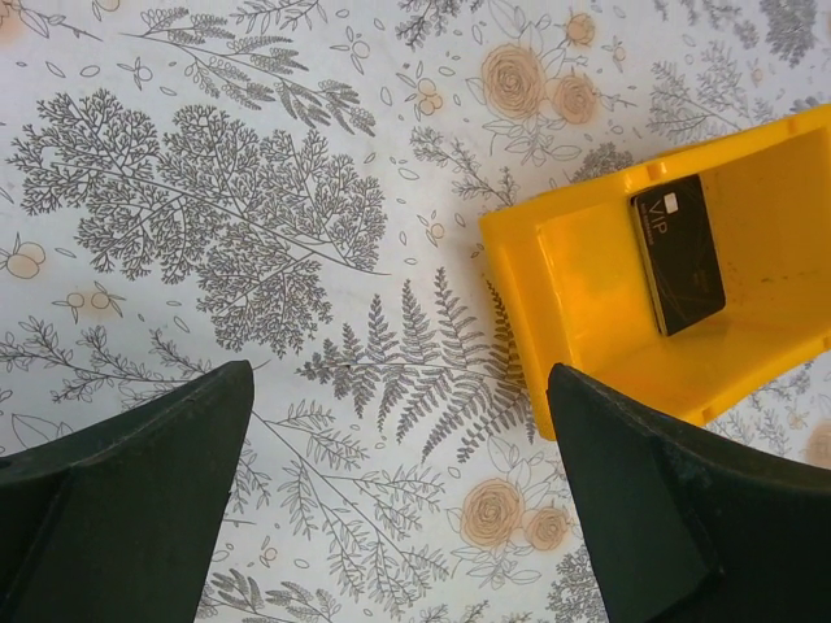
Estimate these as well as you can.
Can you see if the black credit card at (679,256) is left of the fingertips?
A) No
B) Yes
A)
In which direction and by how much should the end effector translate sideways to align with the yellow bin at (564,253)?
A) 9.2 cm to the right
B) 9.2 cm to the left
A)
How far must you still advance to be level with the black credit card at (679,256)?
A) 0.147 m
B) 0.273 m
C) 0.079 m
A)
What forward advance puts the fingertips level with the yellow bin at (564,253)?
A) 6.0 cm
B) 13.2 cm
B)
